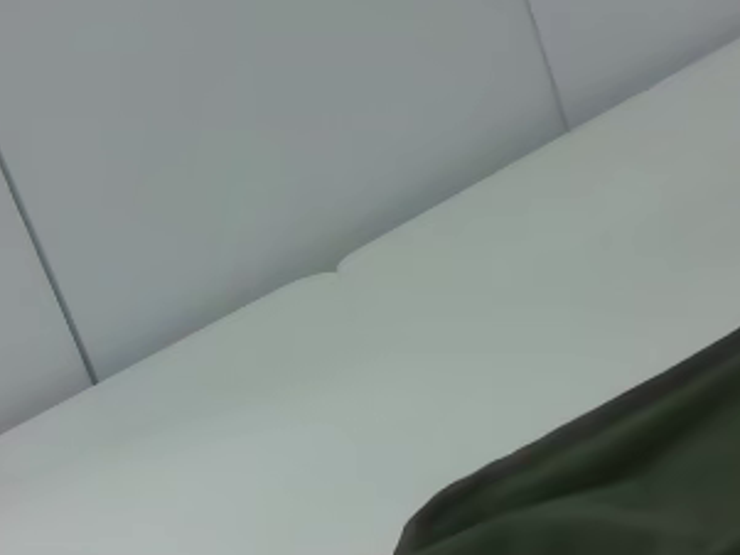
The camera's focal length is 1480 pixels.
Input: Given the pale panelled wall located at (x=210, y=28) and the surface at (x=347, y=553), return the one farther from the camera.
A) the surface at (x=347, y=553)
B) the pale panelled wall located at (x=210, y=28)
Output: B
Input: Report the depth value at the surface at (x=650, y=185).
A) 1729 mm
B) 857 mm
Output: B
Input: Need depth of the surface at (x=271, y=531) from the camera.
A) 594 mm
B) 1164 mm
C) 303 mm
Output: A
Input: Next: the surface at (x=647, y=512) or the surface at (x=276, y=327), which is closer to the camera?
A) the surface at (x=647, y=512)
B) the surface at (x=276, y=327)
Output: A
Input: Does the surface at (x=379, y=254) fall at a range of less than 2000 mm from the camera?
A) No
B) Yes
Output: B
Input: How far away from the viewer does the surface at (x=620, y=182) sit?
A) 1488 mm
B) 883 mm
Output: B
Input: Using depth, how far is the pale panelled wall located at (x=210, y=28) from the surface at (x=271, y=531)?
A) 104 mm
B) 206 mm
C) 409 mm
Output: C
